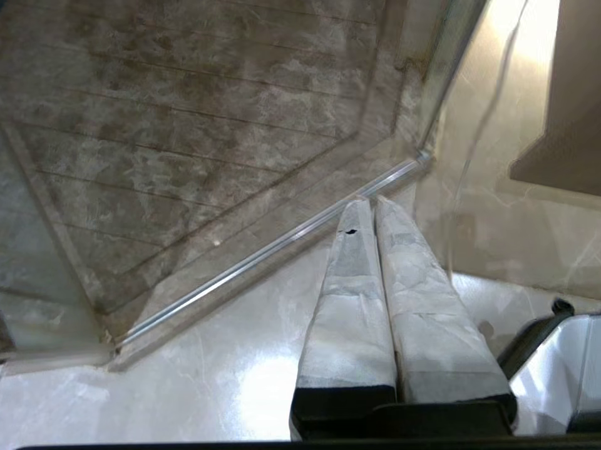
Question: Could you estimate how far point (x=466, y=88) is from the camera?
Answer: 26.0 inches

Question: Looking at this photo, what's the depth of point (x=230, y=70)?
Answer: 27.2 inches

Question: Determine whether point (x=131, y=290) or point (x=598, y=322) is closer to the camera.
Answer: point (x=598, y=322)

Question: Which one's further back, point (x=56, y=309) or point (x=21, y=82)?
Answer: point (x=21, y=82)

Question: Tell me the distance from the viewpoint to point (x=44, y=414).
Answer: 23.0 inches

